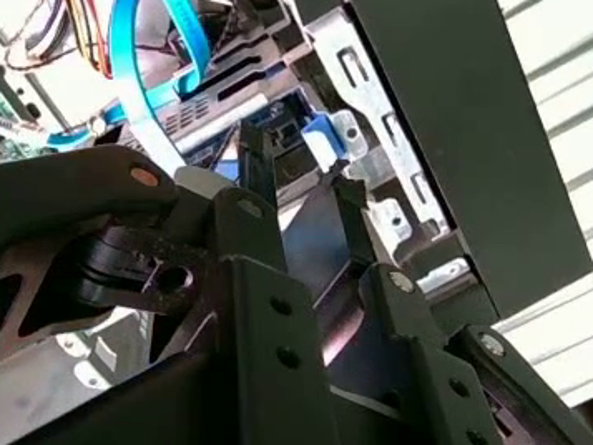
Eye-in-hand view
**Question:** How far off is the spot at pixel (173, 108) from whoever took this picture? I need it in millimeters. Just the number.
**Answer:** 260

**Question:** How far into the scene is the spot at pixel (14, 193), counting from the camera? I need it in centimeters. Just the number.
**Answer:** 8.9

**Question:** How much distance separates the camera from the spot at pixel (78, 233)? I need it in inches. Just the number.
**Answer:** 3.7

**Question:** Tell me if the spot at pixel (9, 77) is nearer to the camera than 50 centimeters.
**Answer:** Yep

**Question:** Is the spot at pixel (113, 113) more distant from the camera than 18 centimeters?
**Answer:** Yep

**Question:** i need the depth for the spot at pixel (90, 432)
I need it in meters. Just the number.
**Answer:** 0.068

